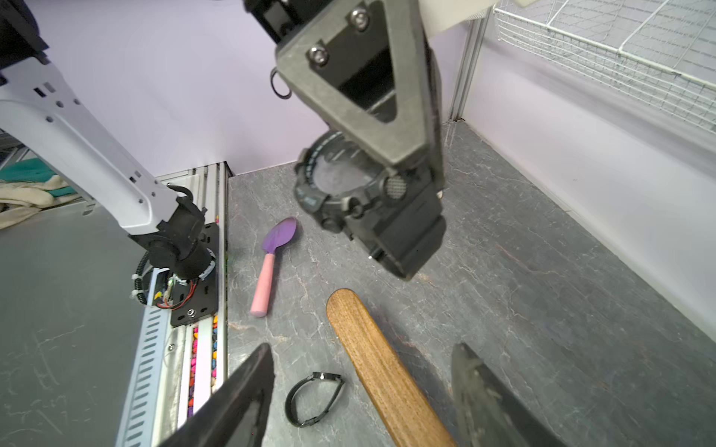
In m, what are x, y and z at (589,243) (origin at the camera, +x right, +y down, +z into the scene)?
(0.451, 0.048, 0.493)

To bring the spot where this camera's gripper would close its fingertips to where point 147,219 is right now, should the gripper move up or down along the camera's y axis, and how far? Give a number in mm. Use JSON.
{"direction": "up", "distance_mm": 48}

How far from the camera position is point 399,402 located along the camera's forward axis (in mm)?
274

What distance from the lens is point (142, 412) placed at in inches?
13.44

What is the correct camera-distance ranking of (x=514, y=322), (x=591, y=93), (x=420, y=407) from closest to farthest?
1. (x=420, y=407)
2. (x=514, y=322)
3. (x=591, y=93)

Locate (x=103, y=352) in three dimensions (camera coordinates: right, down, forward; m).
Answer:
(-0.399, 0.196, 0.389)

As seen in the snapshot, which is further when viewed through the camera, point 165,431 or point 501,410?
point 165,431

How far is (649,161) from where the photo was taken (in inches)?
16.61

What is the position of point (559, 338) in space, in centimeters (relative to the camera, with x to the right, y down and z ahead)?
(30.9, 17.5, 38.7)

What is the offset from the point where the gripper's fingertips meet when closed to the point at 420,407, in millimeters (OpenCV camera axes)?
(64, 139, 172)

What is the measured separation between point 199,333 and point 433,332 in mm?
378

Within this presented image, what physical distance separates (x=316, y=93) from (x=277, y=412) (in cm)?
39.1

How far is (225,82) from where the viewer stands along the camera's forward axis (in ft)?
1.789

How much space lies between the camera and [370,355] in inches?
11.91

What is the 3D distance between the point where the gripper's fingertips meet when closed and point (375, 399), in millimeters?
231

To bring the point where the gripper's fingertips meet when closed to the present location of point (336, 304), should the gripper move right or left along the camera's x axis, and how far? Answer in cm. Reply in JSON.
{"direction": "left", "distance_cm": 3.2}

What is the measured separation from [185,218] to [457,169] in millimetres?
589

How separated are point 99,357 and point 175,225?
23.5 centimetres

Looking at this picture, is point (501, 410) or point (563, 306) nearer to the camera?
point (501, 410)

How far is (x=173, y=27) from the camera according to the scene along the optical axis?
1.515 feet

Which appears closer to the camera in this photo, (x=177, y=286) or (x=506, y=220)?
(x=177, y=286)

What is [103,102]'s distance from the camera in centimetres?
50.6

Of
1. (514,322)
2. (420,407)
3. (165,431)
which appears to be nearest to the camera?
(420,407)

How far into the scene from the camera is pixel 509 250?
1.605ft

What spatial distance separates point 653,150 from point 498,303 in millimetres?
347

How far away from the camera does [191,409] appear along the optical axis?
1.133 feet

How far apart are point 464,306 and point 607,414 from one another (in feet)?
0.664
